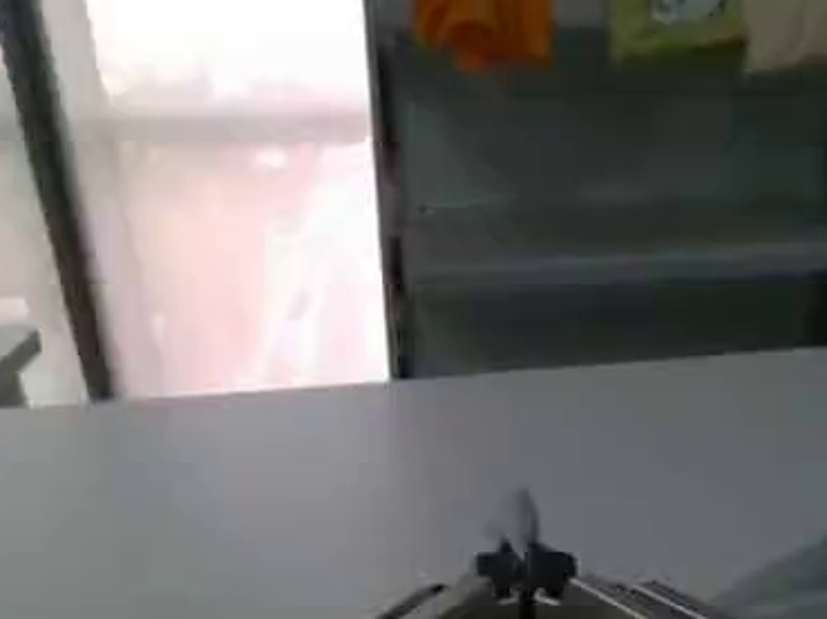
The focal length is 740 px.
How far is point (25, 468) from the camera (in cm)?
46.9
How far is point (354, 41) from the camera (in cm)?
146.2
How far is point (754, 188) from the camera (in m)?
1.501
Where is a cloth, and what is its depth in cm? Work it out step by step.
Pixel: (481, 1)
Endpoints: (414, 15), (550, 15)
Size in pixels = 550 - 414 = 136 px
True size ≈ 18.0 cm
Depth = focal length · true size / size in pixels = 740 · 18.0 / 136 = 97.9 cm
